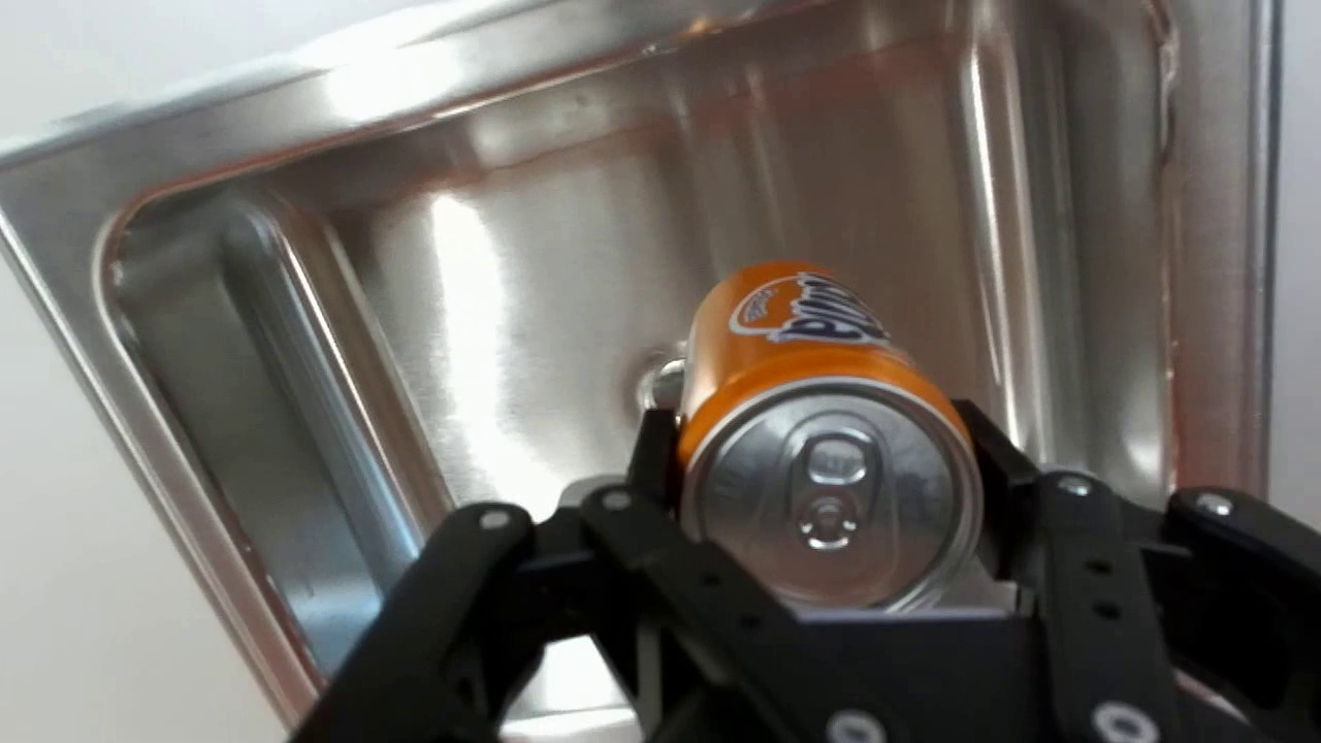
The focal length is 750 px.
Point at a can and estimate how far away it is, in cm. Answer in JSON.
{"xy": [832, 483], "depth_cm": 13.8}
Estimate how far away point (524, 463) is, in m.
0.464
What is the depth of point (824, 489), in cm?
13.9
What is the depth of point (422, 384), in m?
0.439
